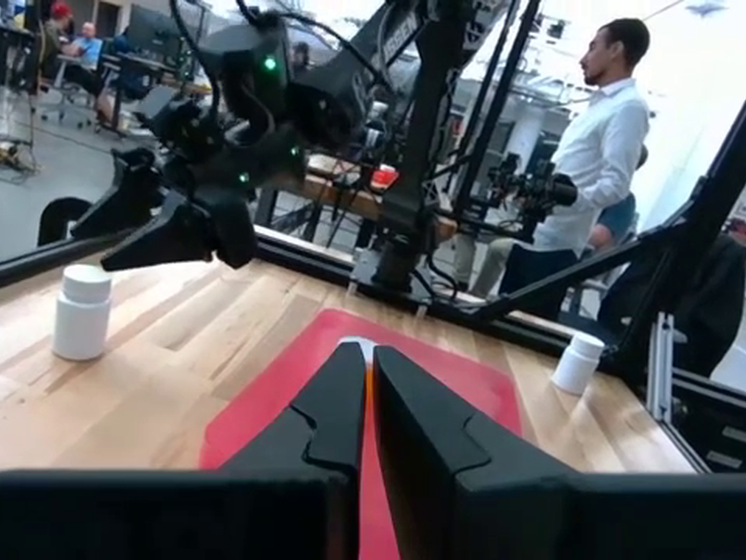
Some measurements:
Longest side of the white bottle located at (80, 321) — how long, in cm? roughly 7.9 centimeters
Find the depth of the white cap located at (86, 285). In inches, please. roughly 15.4 inches
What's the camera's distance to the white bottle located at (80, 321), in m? roughly 0.399 meters
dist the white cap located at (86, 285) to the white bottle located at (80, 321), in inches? roughly 1.2 inches
